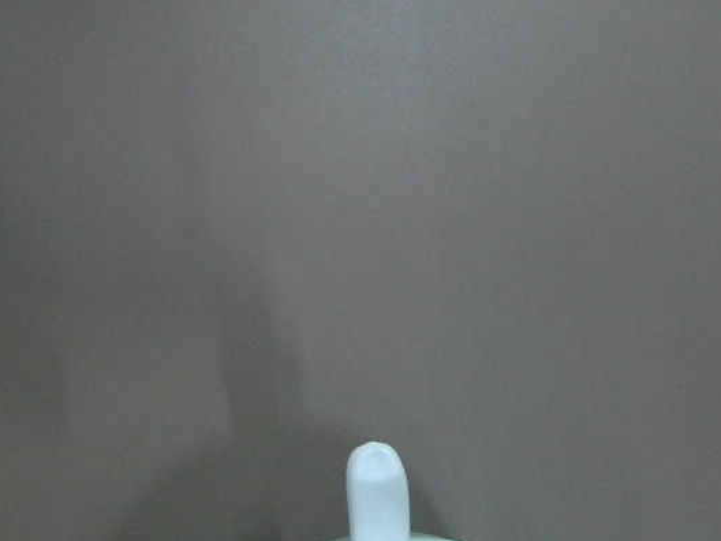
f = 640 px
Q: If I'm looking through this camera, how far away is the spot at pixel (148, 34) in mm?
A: The spot at pixel (148, 34) is at a depth of 238 mm.
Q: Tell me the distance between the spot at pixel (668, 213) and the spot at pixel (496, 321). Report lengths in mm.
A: The spot at pixel (496, 321) lies at a distance from the spot at pixel (668, 213) of about 99 mm.
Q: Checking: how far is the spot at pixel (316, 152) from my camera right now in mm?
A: The camera depth at the spot at pixel (316, 152) is 251 mm.
